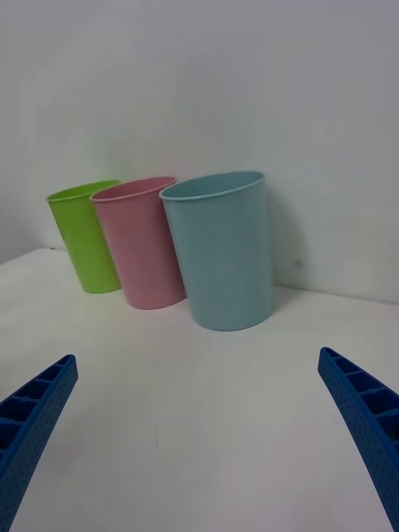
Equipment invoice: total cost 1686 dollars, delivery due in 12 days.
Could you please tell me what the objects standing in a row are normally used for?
Open-topped containers like these are normally used for holding things, such as waste or small items.
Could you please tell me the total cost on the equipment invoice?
The total cost on the invoice is 1686 dollars.
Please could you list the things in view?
In view are a green container, a pink container, a light blue container, two blue gripper fingers, a white surface and a white wall.
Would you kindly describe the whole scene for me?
Three open-topped, tapered containers stand in a row on a white surface in front of a plain white wall. From left to right they are green, pink and light blue. Two blue gripper fingers reach in from the lower left and right edges.
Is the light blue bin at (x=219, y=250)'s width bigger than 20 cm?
nope
